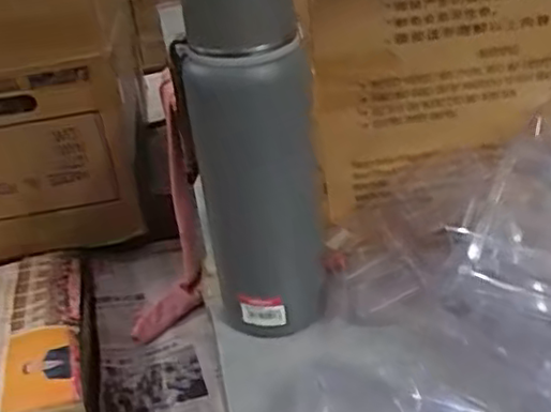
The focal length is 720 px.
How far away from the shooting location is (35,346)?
101.3 centimetres

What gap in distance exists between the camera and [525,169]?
49.6 centimetres

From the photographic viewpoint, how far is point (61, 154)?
1.140 m

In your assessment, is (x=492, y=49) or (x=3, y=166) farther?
(x=3, y=166)

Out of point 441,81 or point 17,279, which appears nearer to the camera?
point 441,81

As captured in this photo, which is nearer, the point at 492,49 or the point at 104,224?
the point at 492,49

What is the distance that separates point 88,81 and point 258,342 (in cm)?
67.2

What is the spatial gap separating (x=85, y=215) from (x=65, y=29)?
31.7 cm

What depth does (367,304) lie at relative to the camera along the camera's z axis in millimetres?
518

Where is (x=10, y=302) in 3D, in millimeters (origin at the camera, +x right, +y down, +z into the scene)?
(-396, 144, 1091)

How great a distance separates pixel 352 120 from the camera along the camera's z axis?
0.562m

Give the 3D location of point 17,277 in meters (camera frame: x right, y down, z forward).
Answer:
(-0.411, 0.114, 1.163)

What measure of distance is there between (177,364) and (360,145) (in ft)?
1.976

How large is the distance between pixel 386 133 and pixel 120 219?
734 mm

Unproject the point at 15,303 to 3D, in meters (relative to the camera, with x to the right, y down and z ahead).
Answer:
(-0.388, 0.145, 1.091)

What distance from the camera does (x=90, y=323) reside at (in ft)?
3.504

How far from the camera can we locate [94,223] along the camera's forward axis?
120.6 cm

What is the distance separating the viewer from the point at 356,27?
526mm

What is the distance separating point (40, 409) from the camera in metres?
0.929

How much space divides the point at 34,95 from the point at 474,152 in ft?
2.358

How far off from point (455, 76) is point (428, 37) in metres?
0.037

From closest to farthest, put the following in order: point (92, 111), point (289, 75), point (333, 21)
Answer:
point (289, 75) → point (333, 21) → point (92, 111)

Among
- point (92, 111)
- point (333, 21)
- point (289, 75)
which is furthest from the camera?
point (92, 111)
